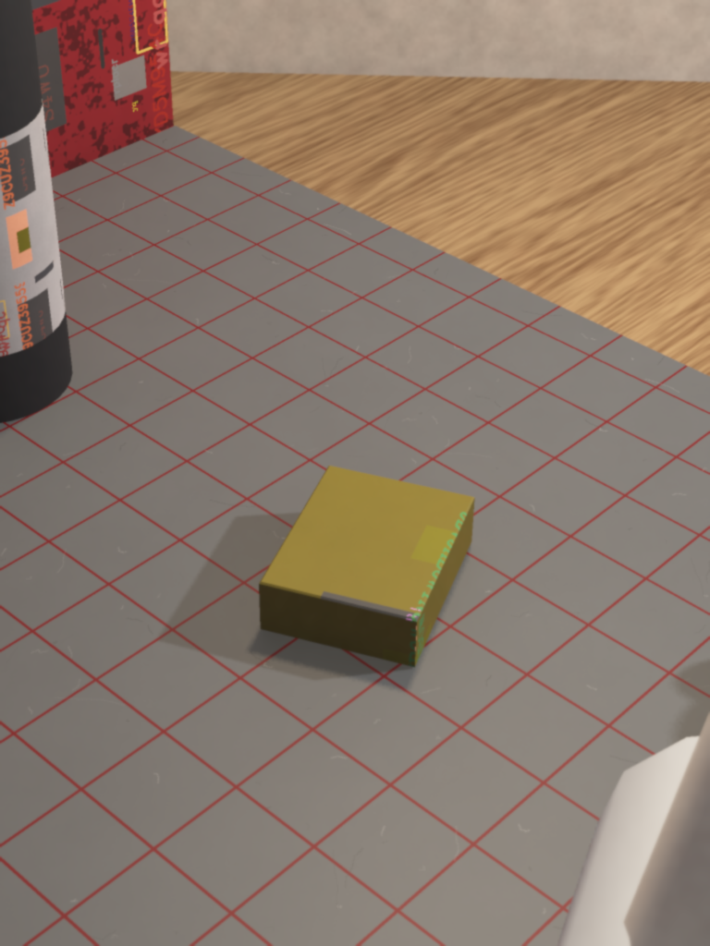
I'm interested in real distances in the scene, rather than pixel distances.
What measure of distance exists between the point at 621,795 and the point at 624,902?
4.7 centimetres

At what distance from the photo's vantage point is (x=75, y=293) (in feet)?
3.15

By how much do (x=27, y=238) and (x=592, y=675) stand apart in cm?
34.1

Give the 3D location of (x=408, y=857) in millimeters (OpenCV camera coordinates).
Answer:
(20, 147, 640)

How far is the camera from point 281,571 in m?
0.73

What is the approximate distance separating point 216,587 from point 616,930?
0.38 metres

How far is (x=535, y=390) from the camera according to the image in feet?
2.91

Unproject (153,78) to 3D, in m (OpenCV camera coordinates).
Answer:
(-0.135, -0.264, 1.120)

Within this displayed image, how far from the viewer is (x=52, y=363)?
33.97 inches

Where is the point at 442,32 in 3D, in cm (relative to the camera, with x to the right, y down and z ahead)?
(16.3, -82.2, 312.8)

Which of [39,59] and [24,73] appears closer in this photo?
[24,73]

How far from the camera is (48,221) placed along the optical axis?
0.82 meters

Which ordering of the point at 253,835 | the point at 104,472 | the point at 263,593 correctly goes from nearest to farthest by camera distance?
the point at 253,835
the point at 263,593
the point at 104,472

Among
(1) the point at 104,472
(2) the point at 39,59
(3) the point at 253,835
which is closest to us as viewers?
(3) the point at 253,835

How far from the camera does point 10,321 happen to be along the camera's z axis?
828 mm

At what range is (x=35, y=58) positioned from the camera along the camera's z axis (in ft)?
2.57

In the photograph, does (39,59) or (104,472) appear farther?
(39,59)

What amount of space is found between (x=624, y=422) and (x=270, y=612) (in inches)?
9.39

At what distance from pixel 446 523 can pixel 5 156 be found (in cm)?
26.6

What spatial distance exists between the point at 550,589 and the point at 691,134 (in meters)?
2.39

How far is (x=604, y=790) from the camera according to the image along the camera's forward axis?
2.190 ft

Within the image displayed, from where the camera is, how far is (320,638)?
28.71 inches

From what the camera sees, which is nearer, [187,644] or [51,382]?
[187,644]
